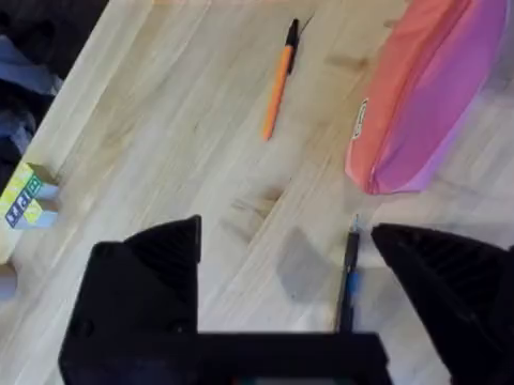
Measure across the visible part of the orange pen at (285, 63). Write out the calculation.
Actual size ≈ 14.2 cm
Endpoints: (264, 139), (298, 21)
Size in pixels = √((298 − 264)² + (139 − 21)²) = 123 px
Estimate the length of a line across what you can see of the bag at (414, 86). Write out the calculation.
Actual size ≈ 8.4 cm
Endpoints: (375, 71), (466, 107)
Size in pixels = √((466 − 375)² + (107 − 71)²) = 98 px
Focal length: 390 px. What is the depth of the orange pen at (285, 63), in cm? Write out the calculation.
Depth = focal length × actual size / size in pixels = 390 × 14.2 / 123 = 45.0 cm
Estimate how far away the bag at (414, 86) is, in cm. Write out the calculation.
Depth = focal length × actual size / size in pixels = 390 × 8.4 / 98 = 33.4 cm
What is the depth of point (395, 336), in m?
0.371
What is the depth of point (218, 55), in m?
0.495
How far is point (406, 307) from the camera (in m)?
0.371
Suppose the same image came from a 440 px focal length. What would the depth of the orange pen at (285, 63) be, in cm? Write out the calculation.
Depth = focal length × actual size / size in pixels = 440 × 14.2 / 123 = 50.8 cm
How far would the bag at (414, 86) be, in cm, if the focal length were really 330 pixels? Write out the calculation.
Depth = focal length × actual size / size in pixels = 330 × 8.4 / 98 = 28.3 cm
